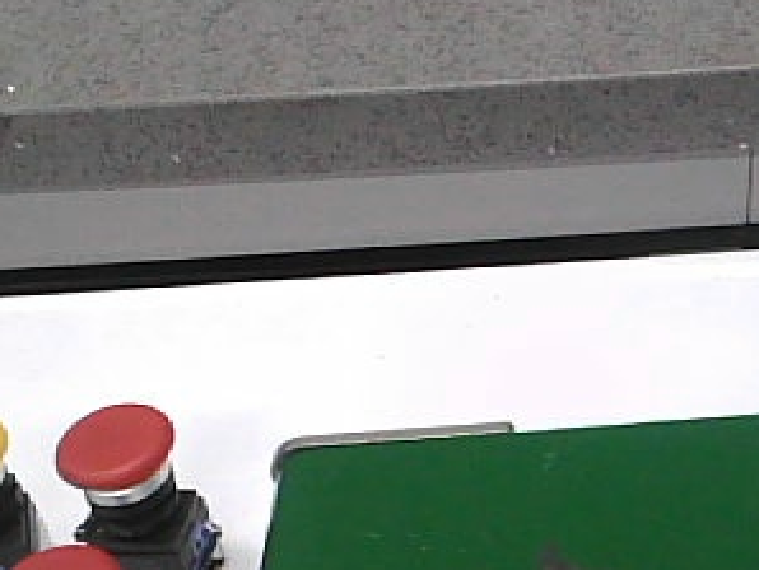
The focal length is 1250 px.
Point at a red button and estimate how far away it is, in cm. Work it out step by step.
Location: (115, 444)
Opposite edges: (59, 447), (171, 447)
Size in pixels = 171 − 59 = 112 px
Physical size ≈ 3.6 cm
Depth = focal length × physical size / size in pixels = 1250 × 3.6 / 112 = 40.2 cm
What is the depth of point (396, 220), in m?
0.587
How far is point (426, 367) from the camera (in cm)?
54.2
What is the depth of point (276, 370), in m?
0.548
